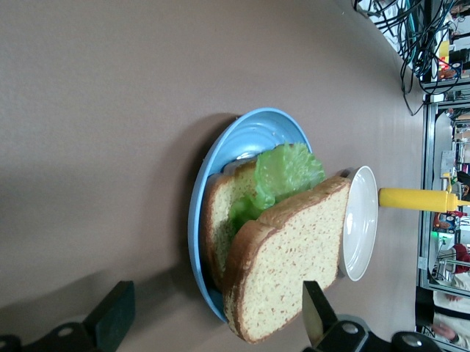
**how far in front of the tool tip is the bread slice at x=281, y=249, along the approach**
3.6 cm

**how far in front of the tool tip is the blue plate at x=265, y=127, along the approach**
12.8 cm

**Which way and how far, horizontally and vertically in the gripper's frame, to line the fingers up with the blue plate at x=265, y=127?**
right by 3.8 cm, up by 10.2 cm

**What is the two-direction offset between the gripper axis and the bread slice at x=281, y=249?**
right by 4.1 cm, up by 1.0 cm

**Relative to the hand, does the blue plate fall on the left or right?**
right

